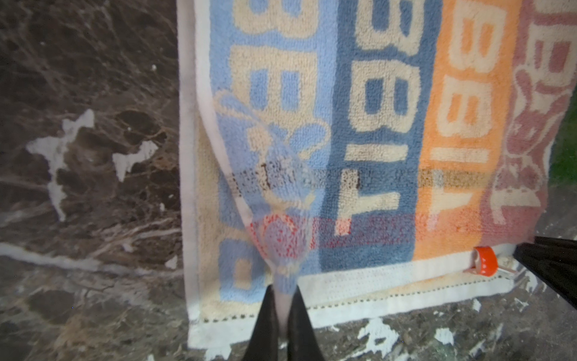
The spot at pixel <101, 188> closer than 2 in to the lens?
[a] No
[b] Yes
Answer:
[a] No
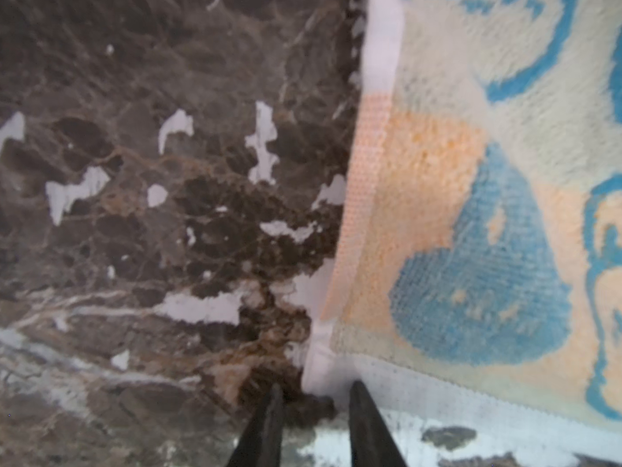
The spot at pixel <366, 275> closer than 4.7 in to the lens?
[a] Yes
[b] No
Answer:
[a] Yes
